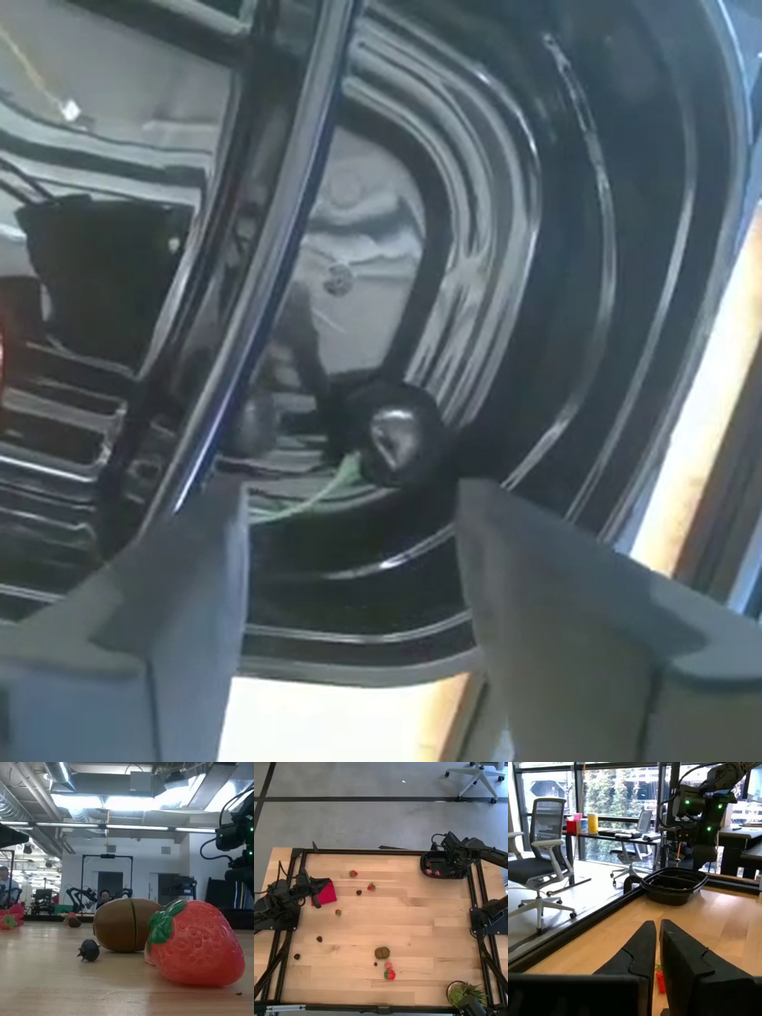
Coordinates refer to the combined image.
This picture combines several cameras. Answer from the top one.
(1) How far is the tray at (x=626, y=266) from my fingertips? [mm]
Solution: 92 mm.
